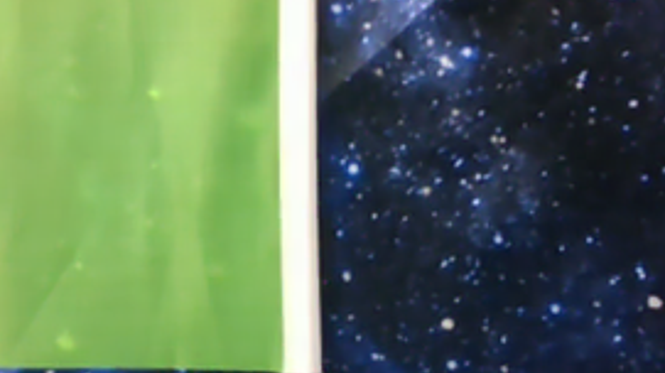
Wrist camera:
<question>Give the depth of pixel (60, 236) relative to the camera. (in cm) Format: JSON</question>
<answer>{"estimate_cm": 29.9}</answer>
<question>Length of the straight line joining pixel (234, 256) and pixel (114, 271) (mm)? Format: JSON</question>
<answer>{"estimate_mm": 33}</answer>
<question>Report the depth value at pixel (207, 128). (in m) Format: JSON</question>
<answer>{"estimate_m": 0.302}</answer>
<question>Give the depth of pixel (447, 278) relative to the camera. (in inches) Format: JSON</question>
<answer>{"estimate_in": 11.9}</answer>
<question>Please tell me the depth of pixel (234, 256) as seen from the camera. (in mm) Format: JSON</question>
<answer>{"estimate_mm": 300}</answer>
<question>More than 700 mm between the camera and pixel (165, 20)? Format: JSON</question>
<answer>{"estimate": false}</answer>
